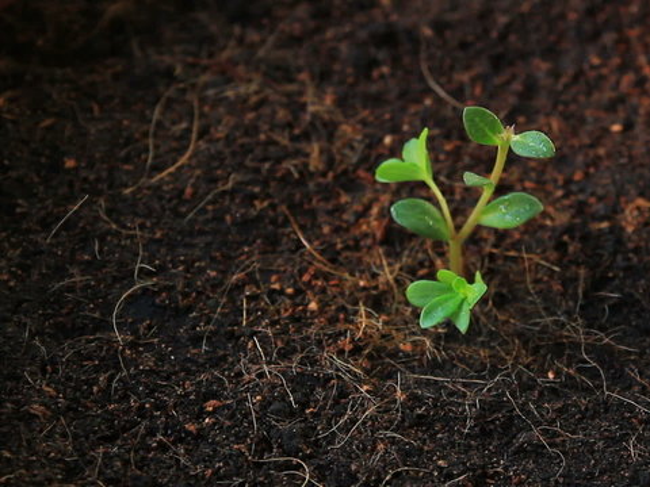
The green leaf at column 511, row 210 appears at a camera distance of 39.9 cm.
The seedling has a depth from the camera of 40.4 cm.
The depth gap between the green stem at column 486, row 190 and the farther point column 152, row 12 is 8.9 cm.
